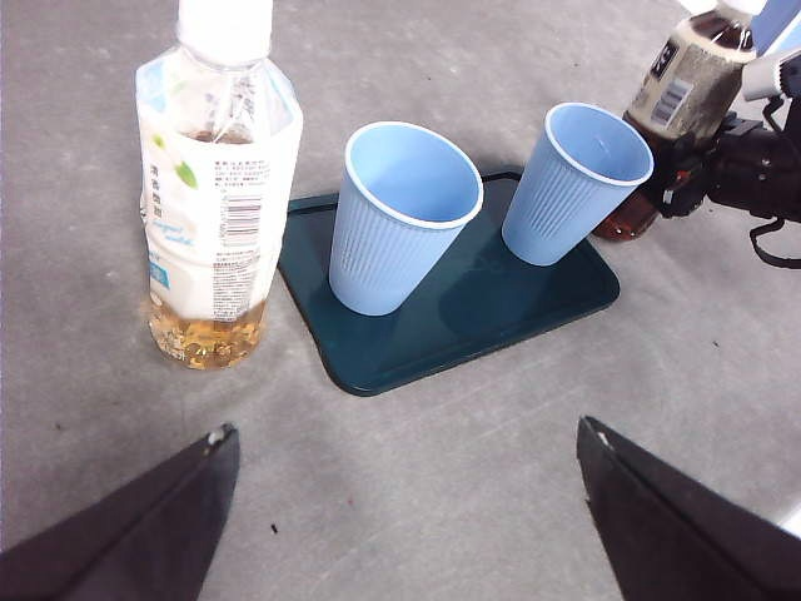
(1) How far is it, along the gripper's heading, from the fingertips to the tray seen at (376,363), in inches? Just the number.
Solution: 8.7
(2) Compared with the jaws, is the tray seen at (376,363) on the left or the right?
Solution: left
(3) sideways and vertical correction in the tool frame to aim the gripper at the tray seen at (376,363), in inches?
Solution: 0.9 left; 3.7 down
